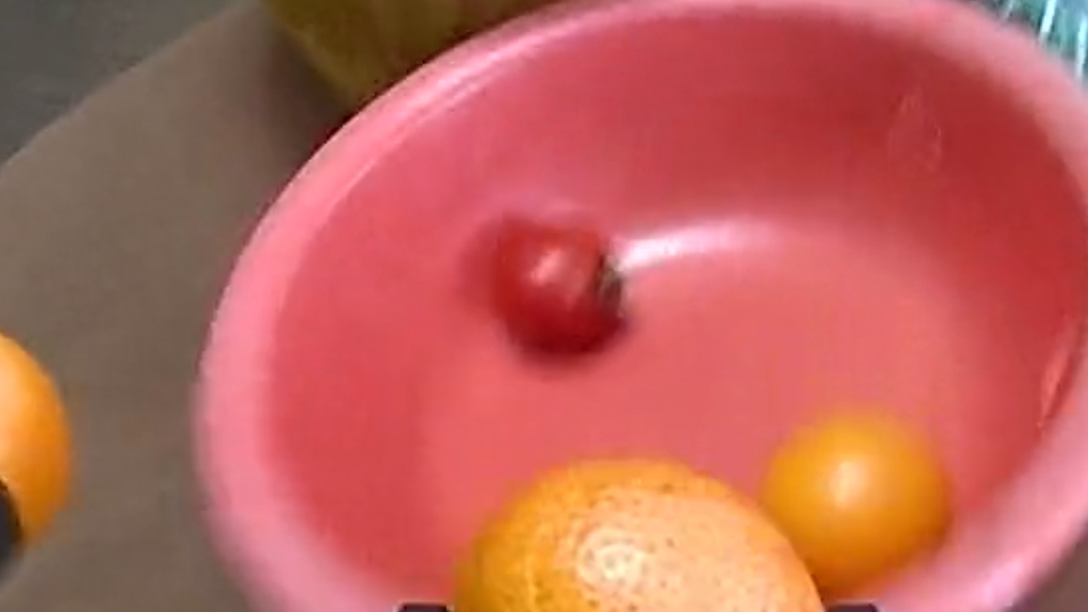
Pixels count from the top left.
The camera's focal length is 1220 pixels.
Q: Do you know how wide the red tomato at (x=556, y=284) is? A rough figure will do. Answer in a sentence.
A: The true width of the red tomato at (x=556, y=284) is 3 centimeters.
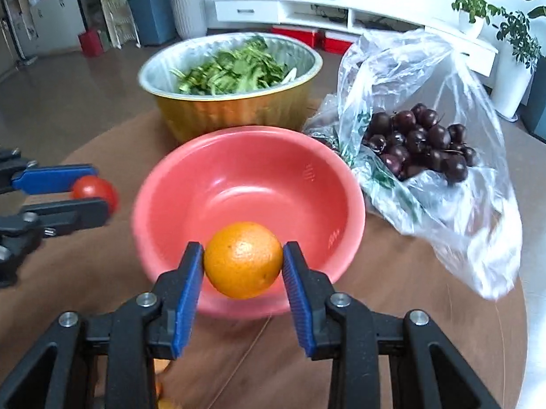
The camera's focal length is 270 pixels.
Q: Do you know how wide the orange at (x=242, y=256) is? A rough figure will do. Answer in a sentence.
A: The true width of the orange at (x=242, y=256) is 3 centimeters.
